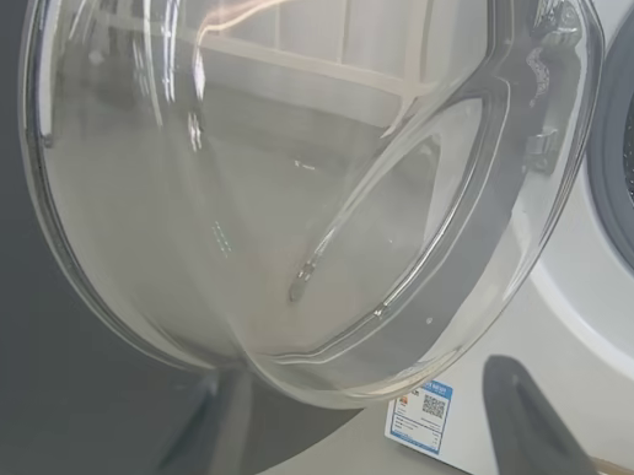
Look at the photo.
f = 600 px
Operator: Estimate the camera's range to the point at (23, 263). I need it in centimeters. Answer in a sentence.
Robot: The distance between the lens and the point at (23, 263) is 23.5 centimeters.
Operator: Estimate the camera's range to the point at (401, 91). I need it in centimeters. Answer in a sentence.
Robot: The distance between the lens and the point at (401, 91) is 33.5 centimeters.
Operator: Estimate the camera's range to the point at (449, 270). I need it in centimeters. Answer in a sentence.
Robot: The distance between the lens and the point at (449, 270) is 40.2 centimeters.
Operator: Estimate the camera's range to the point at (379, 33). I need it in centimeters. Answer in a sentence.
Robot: The distance between the lens and the point at (379, 33) is 30.9 centimeters.
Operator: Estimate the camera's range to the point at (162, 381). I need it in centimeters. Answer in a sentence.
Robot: The distance between the lens and the point at (162, 381) is 29.1 centimeters.
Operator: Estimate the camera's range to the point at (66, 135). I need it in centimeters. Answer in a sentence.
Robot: The distance between the lens and the point at (66, 135) is 23.1 centimeters.
